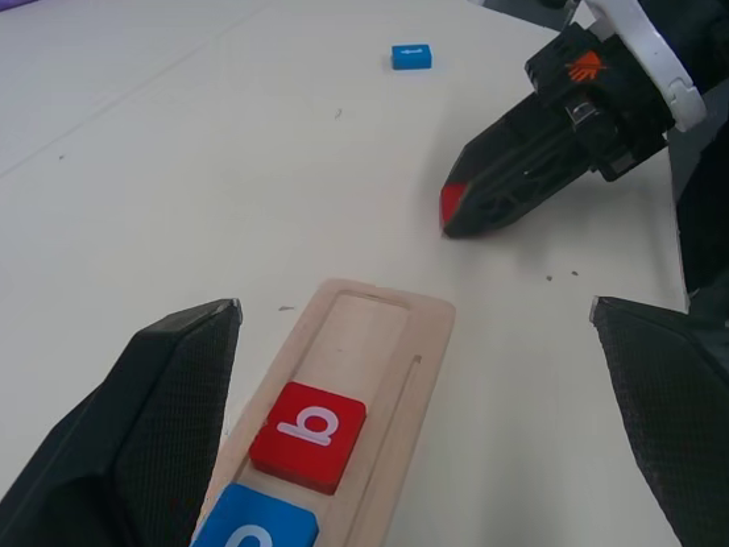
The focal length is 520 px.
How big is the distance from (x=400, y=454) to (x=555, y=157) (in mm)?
140

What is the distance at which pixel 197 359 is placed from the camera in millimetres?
81

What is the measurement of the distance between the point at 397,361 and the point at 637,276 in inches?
4.93

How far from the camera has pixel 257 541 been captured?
0.14 meters

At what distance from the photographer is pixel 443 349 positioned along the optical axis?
209mm

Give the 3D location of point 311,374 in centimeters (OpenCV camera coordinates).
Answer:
(-2.0, 3.9, 19.9)

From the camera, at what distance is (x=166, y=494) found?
2.74 inches

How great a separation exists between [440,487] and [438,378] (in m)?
0.04

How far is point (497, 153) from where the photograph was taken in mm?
239

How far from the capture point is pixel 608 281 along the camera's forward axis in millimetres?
238

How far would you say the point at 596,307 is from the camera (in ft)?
0.33

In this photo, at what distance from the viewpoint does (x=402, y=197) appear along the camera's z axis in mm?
284

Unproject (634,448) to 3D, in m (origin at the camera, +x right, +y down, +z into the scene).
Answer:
(0.047, 0.030, 0.088)

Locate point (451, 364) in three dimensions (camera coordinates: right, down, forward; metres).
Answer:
(0.034, 0.036, 0.204)

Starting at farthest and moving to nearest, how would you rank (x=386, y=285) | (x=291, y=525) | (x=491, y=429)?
1. (x=386, y=285)
2. (x=491, y=429)
3. (x=291, y=525)

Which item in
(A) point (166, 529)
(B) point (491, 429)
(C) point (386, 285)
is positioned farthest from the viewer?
(C) point (386, 285)

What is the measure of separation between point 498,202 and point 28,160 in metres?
0.30

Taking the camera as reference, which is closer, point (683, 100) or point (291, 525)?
point (291, 525)

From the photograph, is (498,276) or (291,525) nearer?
(291,525)

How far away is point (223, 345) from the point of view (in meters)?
0.09

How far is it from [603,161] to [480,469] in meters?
0.14

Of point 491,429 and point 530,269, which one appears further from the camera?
point 530,269

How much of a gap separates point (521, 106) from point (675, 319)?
0.599ft
